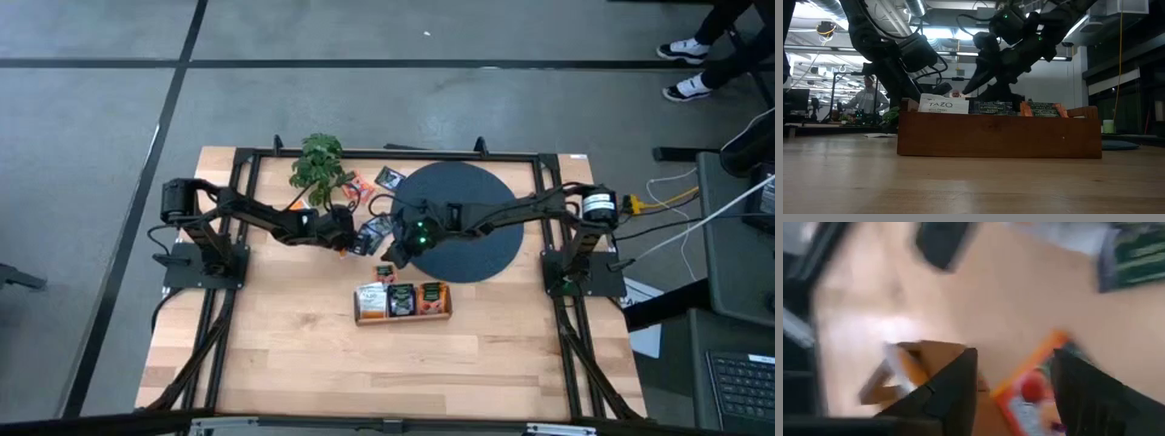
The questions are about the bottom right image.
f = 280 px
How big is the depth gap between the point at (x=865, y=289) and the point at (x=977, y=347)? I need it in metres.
0.156
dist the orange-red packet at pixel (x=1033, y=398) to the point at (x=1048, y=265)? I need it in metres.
0.095
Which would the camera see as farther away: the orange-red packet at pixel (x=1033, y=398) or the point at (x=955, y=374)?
orange-red packet at pixel (x=1033, y=398)
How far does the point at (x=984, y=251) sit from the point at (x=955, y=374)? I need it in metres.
0.183
